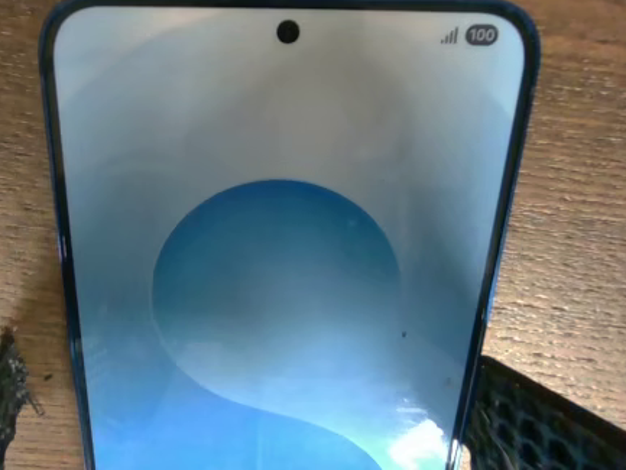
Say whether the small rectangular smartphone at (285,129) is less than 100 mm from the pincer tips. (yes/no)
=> Yes
